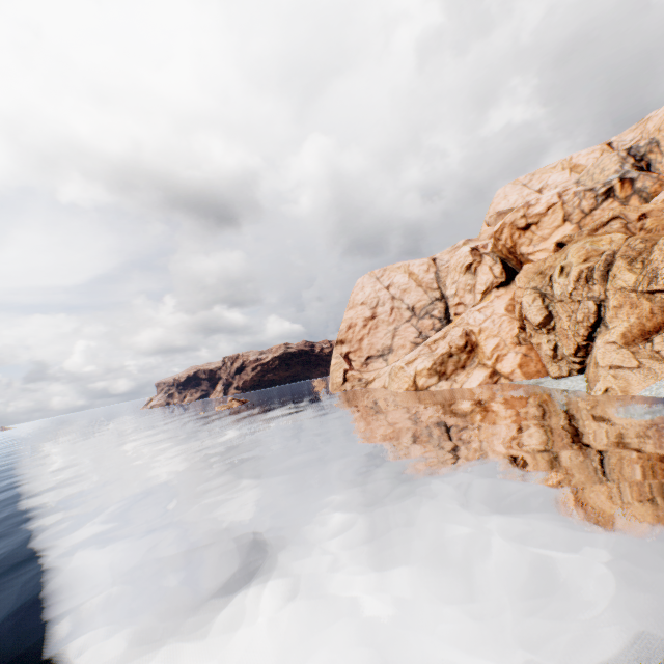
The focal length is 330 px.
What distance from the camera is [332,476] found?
72.5ft

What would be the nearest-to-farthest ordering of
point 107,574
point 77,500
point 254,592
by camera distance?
point 254,592 < point 107,574 < point 77,500

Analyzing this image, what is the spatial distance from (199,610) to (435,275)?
72.4 m

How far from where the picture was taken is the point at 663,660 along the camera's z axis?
7324mm

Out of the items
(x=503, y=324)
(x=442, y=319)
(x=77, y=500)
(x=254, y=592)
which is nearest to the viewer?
(x=254, y=592)

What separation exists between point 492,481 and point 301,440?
2054 cm

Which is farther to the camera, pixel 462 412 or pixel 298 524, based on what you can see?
pixel 462 412

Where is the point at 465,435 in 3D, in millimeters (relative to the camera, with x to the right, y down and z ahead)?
(10158, 7866, 25297)

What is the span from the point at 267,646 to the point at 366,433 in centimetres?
2247

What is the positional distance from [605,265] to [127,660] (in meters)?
44.0

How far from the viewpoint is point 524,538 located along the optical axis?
40.0 ft

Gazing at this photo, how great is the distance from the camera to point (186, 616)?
11.6 metres

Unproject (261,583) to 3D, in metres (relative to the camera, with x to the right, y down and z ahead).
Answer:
(-2.66, 9.55, 12.60)

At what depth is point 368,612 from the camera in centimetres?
1021

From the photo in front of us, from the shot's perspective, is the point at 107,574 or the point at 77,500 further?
the point at 77,500

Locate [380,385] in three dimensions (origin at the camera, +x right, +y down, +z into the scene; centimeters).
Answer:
(915, 1014, 6300)

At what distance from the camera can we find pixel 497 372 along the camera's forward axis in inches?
1742

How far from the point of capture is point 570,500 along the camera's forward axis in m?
14.1

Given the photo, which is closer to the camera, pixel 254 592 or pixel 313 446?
pixel 254 592

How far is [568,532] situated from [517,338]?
1500 inches

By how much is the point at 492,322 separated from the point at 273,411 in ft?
128

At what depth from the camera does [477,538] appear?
12711 mm

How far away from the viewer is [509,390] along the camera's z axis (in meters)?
37.8
